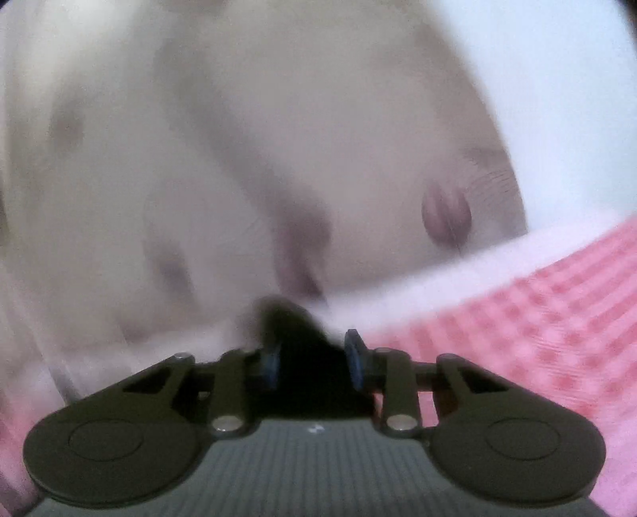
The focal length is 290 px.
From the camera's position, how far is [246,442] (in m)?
0.050

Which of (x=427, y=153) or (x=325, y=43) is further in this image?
(x=427, y=153)

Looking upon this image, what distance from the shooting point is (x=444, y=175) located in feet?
0.773

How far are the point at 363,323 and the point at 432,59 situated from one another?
0.241 metres

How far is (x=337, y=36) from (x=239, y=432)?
25.3 cm

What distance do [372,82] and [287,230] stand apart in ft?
0.482

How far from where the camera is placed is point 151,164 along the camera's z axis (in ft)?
0.839

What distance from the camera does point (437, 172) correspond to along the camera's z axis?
0.769 ft

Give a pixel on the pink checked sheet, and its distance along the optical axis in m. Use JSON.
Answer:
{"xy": [537, 318], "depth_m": 0.167}

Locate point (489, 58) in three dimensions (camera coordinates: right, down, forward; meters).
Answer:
(0.168, -0.196, 0.190)

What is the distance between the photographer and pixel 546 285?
7.30 inches

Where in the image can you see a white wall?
(557, 79)

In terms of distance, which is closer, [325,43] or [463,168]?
[325,43]

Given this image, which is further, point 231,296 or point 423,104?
point 231,296

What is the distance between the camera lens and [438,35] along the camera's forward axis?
18.1cm

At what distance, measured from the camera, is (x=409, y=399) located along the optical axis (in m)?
0.063

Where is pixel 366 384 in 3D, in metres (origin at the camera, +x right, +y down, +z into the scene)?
(0.016, 0.035, 0.083)

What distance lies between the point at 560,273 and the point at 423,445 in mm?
237

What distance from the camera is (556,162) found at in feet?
0.760
